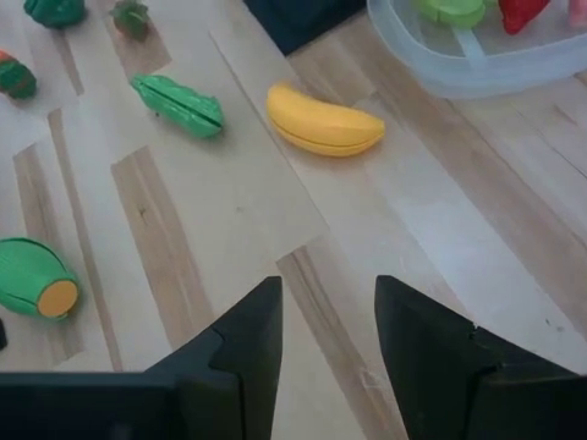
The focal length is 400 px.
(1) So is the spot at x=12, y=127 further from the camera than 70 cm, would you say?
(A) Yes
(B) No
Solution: B
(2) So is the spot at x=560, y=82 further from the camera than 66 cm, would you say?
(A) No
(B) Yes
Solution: A
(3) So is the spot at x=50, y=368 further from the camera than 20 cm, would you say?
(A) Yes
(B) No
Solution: A
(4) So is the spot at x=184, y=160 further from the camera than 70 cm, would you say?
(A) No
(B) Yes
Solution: A
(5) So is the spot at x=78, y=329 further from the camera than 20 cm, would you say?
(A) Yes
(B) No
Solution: A
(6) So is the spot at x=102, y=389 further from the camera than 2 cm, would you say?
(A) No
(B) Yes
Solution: B
